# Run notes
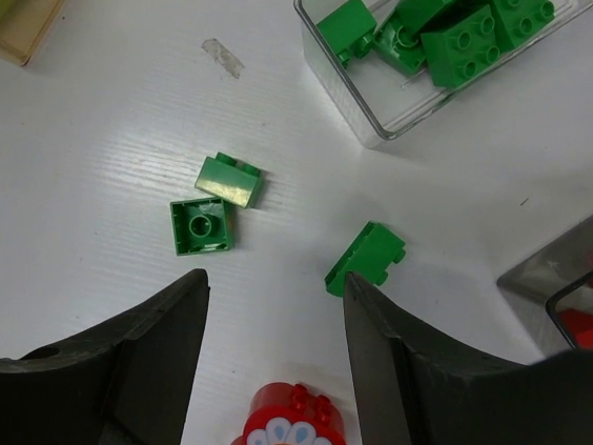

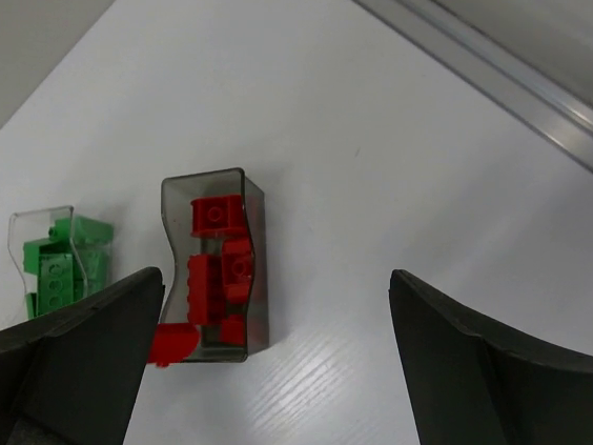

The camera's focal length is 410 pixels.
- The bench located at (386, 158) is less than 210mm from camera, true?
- no
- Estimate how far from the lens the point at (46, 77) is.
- In this image, the depth of the point at (46, 77) is roughly 526mm.
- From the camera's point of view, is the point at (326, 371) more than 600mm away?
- no
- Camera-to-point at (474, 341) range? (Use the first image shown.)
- Judging by eye, the point at (474, 341) is 258mm from the camera.
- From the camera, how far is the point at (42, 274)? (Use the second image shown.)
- Relative to the camera, the point at (42, 274) sits at a depth of 400mm.
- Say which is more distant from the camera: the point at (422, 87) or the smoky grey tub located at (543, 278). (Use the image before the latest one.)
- Measured from the camera, the farther of the point at (422, 87) and the smoky grey tub located at (543, 278) is the point at (422, 87).
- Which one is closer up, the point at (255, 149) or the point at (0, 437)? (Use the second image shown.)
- Between the point at (255, 149) and the point at (0, 437), the one closer to the camera is the point at (0, 437).
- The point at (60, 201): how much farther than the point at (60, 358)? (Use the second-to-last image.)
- Compared with the point at (60, 358), the point at (60, 201) is farther from the lens by 193mm.
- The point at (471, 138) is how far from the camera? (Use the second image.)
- The distance between the lens and the point at (471, 138) is 369mm.
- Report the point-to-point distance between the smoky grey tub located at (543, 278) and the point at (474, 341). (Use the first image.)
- Between the smoky grey tub located at (543, 278) and the point at (474, 341), the distance is 64mm.
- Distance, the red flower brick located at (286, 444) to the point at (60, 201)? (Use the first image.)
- The Euclidean distance from the red flower brick located at (286, 444) to the point at (60, 201) measures 205mm.
